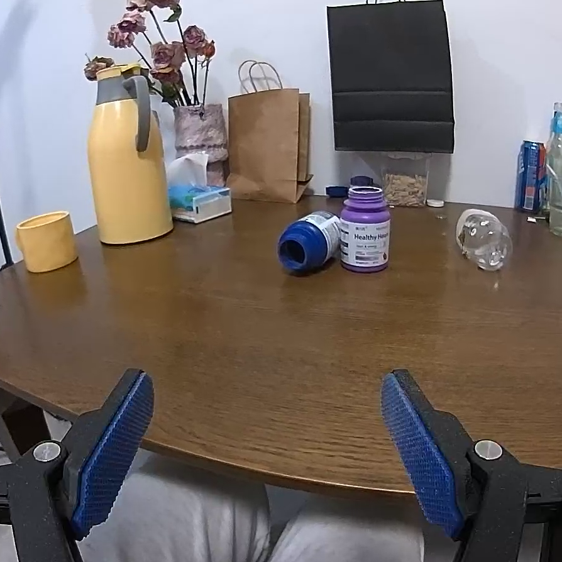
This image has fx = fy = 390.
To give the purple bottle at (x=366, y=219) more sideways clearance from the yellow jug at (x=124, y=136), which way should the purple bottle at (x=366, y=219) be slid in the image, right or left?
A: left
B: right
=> B
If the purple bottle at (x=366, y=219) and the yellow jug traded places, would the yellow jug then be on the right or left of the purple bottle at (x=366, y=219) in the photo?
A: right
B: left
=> A
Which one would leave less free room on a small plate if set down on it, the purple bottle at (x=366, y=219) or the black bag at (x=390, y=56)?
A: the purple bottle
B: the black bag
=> B
